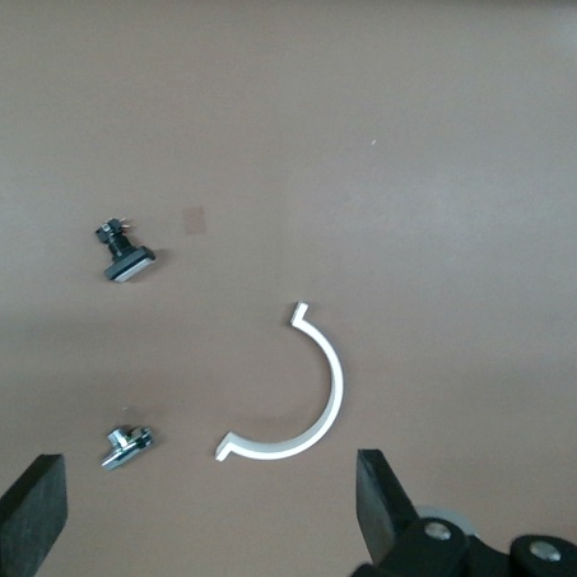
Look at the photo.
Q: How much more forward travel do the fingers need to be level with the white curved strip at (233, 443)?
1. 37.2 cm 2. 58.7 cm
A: 1
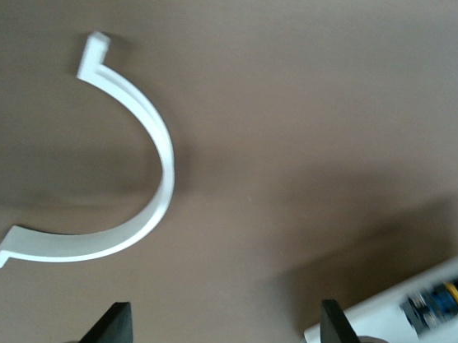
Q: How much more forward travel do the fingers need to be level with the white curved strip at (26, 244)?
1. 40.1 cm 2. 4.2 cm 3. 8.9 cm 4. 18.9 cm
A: 3
